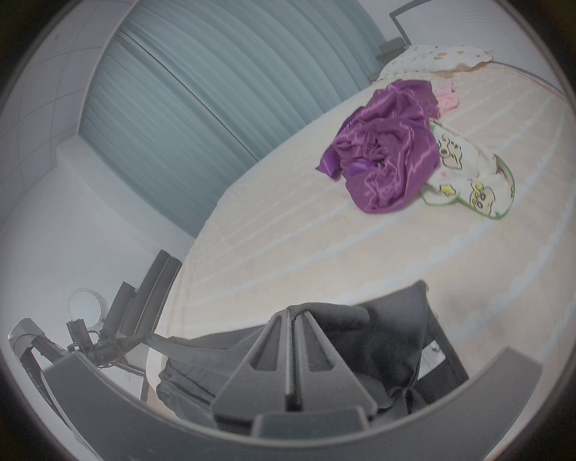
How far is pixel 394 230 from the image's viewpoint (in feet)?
0.58

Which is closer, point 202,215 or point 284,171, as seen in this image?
point 284,171

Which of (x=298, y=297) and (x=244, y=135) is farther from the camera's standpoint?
(x=244, y=135)

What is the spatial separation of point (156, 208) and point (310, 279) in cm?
251.5

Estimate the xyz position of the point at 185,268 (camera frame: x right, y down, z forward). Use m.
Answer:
(-0.529, 0.196, 0.701)

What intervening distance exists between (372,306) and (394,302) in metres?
0.02

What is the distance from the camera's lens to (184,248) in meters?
2.09

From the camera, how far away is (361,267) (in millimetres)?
179

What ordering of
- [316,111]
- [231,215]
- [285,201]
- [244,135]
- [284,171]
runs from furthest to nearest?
[244,135], [316,111], [231,215], [284,171], [285,201]

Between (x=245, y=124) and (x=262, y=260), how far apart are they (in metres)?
1.46

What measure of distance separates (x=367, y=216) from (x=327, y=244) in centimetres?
7.5

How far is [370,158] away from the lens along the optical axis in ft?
0.75

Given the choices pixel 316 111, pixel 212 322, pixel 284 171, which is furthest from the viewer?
pixel 316 111

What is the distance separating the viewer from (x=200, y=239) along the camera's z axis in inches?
32.85

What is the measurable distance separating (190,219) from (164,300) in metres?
1.15

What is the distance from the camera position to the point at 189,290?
48.8 centimetres

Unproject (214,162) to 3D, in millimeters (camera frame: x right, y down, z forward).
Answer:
(-785, -729, 1506)

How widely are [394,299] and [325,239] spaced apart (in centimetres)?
14.1

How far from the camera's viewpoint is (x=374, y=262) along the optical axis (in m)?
0.17

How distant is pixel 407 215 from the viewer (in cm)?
17.4

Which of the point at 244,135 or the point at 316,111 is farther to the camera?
the point at 244,135

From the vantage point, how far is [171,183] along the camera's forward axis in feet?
5.28

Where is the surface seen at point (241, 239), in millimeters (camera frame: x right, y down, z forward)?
(-137, 27, 450)
